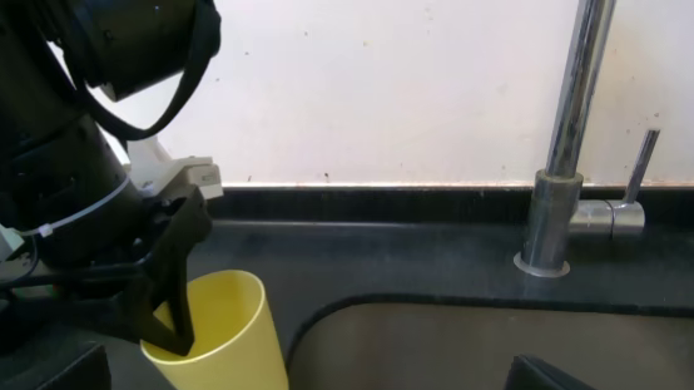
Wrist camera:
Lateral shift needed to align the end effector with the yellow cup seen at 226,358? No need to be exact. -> 2 in left
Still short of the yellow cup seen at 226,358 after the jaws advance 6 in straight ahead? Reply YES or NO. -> NO
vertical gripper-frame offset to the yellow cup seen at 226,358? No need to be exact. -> 3 in down
